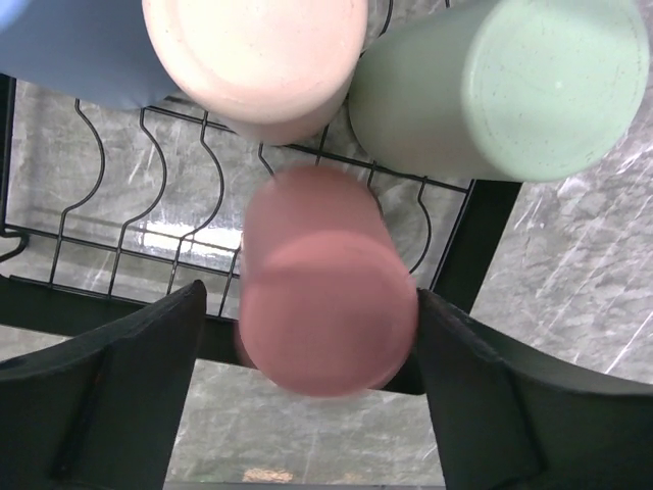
How far ahead of the fingertips, in the direction they point, is the beige cup located at [268, 65]?

about 26 millimetres

left/right distance from the fingertips to the light blue cup located at [87, 50]

74 millimetres left

In the direction the gripper is pointing, how far off is the light blue cup located at [87, 50]?

about 52 millimetres

By how much should the gripper move forward to bring its tips level with the pale green cup located at [486, 89]?

about 31 millimetres

Which way to the pale green cup located at [486, 89] from the tool tip, left or right?

right

Measure the sideways offset of the beige cup located at [268, 65] from the jaws.

10 millimetres left

